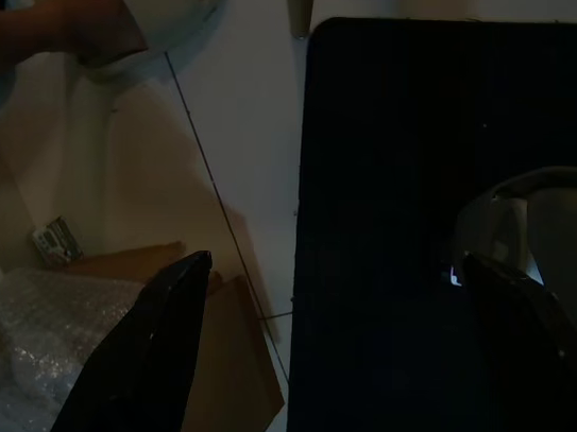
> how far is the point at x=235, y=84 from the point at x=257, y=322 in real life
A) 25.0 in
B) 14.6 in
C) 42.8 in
B
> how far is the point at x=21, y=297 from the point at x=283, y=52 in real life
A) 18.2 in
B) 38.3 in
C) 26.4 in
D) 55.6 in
A
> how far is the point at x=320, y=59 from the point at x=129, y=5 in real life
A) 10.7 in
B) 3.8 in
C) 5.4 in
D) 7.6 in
A
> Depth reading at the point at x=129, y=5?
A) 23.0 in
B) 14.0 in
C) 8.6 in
A
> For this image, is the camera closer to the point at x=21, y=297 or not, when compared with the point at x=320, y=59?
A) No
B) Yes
B
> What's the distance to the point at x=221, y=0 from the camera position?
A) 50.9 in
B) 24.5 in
B
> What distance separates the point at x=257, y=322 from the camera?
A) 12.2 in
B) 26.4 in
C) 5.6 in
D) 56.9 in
B
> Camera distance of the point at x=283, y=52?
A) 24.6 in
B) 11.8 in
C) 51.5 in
A
